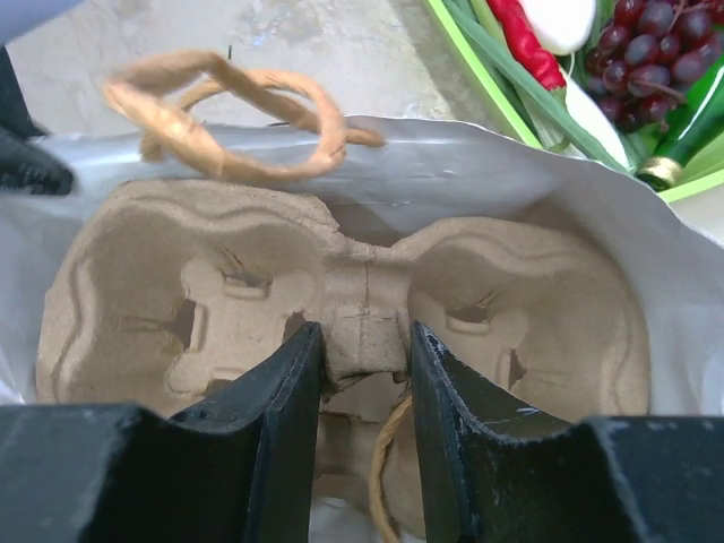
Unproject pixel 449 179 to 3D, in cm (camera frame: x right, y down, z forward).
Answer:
(2.7, -3.4, 15.4)

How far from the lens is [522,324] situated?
0.174m

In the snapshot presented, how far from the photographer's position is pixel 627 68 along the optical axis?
12.13 inches

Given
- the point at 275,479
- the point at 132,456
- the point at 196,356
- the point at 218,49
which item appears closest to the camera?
the point at 132,456

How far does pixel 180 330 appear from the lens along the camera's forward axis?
0.181 meters

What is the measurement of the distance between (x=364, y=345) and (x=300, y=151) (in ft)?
0.228

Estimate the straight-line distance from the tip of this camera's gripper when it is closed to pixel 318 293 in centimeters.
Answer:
2.3

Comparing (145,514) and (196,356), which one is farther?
(196,356)

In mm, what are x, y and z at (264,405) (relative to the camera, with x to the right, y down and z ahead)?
(-19, 23, 79)

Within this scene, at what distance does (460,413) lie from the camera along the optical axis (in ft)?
0.243

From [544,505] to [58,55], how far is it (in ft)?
2.051

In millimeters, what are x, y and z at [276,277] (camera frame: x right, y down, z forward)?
(-38, 0, 178)

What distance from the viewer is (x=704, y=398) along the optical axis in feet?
0.463

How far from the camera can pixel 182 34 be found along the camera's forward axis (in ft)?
1.522

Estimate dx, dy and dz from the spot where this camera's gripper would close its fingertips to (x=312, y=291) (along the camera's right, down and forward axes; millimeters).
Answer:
(-21, -13, 20)

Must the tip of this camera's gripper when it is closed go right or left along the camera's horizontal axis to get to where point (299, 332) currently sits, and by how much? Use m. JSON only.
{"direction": "left", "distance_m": 0.020}

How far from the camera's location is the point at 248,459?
55mm

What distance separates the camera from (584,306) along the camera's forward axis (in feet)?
0.529

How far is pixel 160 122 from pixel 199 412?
3.47 inches

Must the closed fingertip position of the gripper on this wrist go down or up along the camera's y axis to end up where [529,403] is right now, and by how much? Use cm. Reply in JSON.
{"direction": "down", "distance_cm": 3.1}

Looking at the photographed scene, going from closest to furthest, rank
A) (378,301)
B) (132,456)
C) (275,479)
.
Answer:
(132,456)
(275,479)
(378,301)

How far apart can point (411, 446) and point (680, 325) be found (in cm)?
9.7

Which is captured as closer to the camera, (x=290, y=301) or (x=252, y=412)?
(x=252, y=412)

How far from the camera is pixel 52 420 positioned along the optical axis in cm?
3.3

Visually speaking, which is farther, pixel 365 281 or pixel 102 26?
pixel 102 26

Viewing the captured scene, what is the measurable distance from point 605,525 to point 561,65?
40.0 centimetres

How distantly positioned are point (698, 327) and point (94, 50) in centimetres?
58.6
